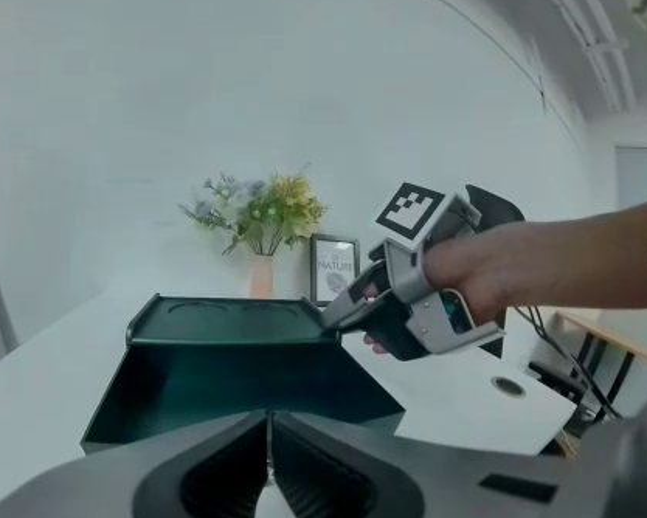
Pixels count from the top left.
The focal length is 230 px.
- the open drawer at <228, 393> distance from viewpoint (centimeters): 21.3
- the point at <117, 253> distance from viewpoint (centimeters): 45.0
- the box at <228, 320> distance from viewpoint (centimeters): 26.9
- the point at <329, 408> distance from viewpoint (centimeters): 22.6
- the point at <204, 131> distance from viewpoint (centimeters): 51.4
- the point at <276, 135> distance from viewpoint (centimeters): 59.3
